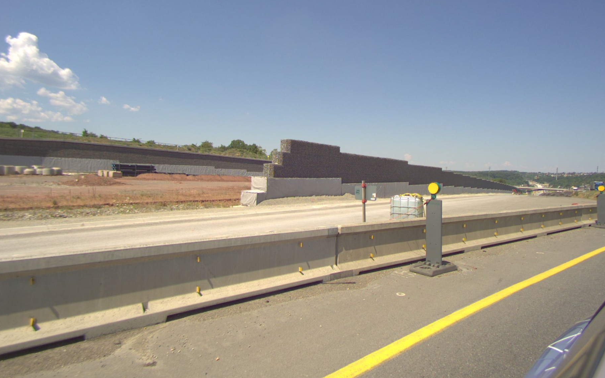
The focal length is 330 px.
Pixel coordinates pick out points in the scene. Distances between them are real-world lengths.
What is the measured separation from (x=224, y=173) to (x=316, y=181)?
48528 mm

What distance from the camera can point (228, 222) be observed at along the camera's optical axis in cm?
1215

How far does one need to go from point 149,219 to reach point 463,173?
3182 inches

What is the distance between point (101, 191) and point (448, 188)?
2424 inches

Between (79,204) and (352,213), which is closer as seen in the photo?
(352,213)

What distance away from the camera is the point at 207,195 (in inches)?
1200

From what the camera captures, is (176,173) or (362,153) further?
(176,173)

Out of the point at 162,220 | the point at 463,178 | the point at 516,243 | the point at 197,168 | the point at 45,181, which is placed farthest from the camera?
the point at 463,178

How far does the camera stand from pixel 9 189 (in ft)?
80.9

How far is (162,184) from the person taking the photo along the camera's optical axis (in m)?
39.9

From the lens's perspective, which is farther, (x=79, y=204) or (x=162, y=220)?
(x=79, y=204)

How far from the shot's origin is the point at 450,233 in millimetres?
7104

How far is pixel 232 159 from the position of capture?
76393 mm

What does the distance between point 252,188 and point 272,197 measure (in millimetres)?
1713

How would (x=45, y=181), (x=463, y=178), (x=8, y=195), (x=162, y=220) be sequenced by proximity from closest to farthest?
(x=162, y=220) → (x=8, y=195) → (x=45, y=181) → (x=463, y=178)

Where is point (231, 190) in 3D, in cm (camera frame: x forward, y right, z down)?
(3729, -810, 15)

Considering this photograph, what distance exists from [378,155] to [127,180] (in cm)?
3195

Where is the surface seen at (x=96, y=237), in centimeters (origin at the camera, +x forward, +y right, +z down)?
(857, -542, 122)

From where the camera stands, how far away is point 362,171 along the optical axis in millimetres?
36870

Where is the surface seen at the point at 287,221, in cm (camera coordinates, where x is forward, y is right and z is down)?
(1312, -60, 123)

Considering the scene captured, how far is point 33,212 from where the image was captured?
14.8 m

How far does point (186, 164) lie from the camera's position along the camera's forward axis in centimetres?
6596

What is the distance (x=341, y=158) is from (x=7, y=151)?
44.6 m
